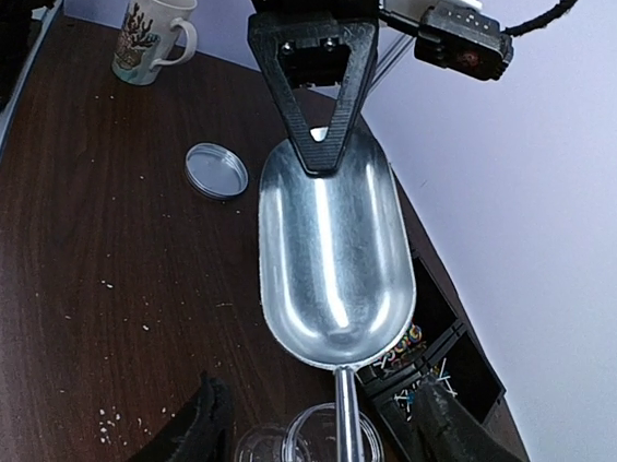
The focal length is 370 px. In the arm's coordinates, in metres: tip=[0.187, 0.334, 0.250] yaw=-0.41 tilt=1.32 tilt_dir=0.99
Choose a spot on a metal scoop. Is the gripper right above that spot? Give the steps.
Metal scoop: pixel (335, 264)
Going straight down, the gripper lands at: (148, 456)
Offset right in the picture ≈ 0.020 m
Offset up in the picture ≈ 0.067 m
Picture right, in the arm's axes = (cos(yaw), sin(yaw)) = (cos(-0.41), sin(-0.41)) = (0.917, -0.399)
Picture up, in the arm's axes = (-sin(yaw), cos(yaw)) = (0.399, 0.917)
Move = offset right · picture right + offset up · picture up = 0.020 · (0.917, -0.399) + 0.067 · (0.399, 0.917) = (0.045, 0.053) m
Goal = tip + move = (0.187, 0.334) + (0.045, 0.053) = (0.232, 0.387) m
Distance to move = √(0.045² + 0.053²) = 0.070 m
Lined up (within 0.02 m)? 0.070 ≥ 0.02, so no
